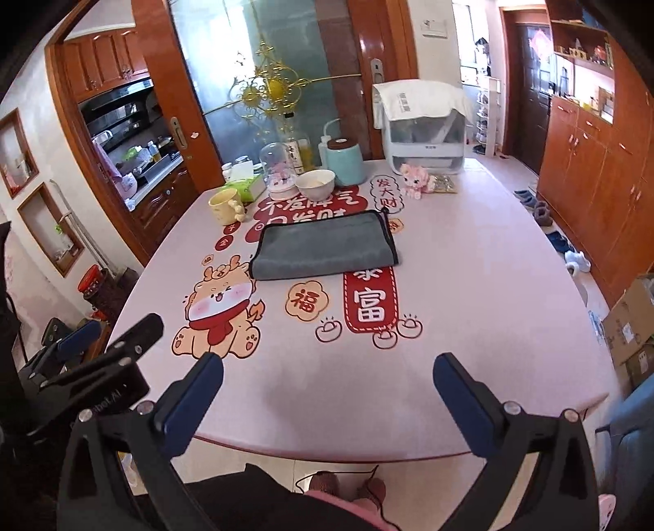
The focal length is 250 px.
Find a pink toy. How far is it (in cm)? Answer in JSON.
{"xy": [416, 177], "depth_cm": 57.6}
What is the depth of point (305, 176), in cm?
68.2
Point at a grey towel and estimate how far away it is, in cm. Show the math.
Location: (355, 242)
Edges: (254, 256), (392, 236)
Size in the image = √((392 - 254)² + (256 - 236)²) = 139 px
Actual size ≈ 29.9 cm
Distance from the camera = focal length × actual size / size in the image = 250 × 29.9 / 139 = 53.8 cm
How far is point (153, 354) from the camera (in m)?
0.427
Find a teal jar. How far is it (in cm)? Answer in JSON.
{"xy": [343, 152], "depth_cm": 62.1}
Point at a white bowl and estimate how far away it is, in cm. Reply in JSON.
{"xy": [314, 185], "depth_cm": 67.8}
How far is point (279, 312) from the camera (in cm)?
44.6
